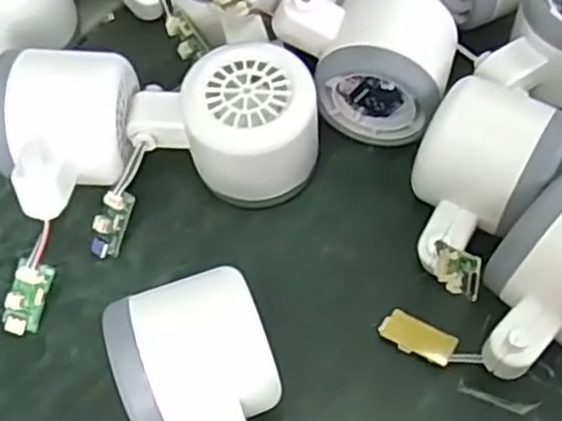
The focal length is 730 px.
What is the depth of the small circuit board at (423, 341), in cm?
31.3
